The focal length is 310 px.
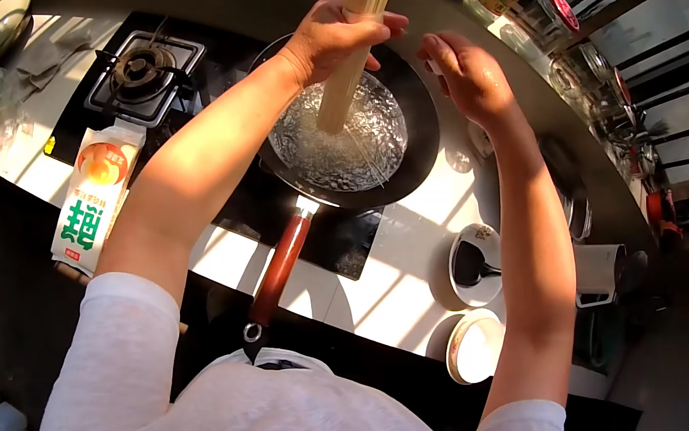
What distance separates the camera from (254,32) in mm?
526

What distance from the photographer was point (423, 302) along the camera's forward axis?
25.22 inches

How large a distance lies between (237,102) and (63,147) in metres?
0.510

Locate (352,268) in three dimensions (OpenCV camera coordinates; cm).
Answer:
(1.6, 10.1, 59.8)

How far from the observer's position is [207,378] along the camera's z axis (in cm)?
23.4

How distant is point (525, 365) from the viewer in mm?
228

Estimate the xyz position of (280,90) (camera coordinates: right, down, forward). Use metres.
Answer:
(-0.055, -0.116, 0.268)

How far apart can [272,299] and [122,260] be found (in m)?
0.211

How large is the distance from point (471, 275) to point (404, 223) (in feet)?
0.636

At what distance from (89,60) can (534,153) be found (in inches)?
33.03

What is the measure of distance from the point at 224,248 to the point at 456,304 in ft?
1.707

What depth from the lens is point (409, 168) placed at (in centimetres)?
52.0

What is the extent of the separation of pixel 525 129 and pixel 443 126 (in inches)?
19.47

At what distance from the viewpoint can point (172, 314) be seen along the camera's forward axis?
0.653 feet

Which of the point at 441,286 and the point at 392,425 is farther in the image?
the point at 441,286

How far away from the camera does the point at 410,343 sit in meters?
0.619

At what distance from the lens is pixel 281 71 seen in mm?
262

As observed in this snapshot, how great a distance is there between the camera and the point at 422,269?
0.657 metres

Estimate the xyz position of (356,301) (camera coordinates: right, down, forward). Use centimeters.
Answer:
(2.5, 16.6, 59.6)
